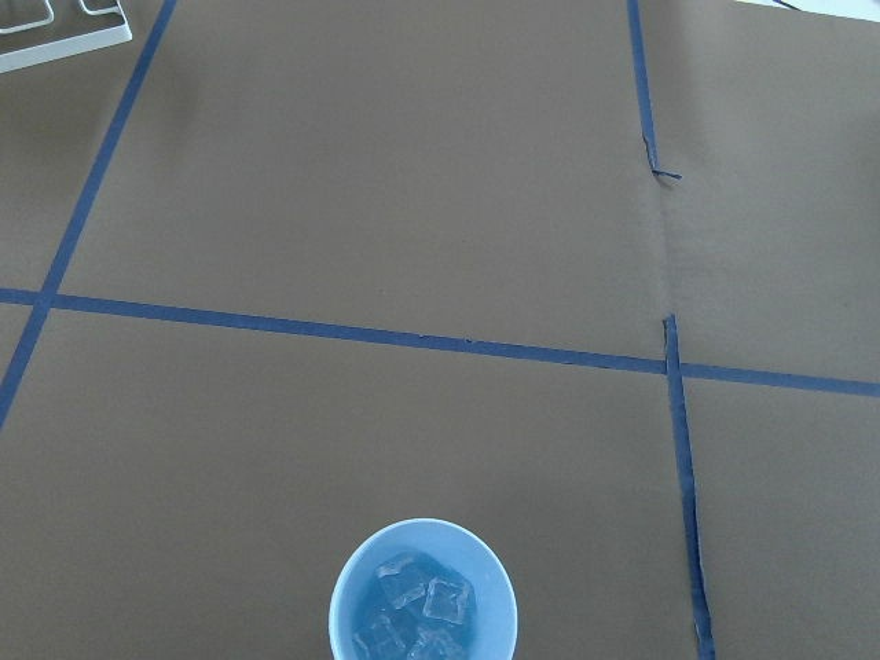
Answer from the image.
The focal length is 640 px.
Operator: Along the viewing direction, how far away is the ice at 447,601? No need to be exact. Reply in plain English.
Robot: Estimated at 12 inches.
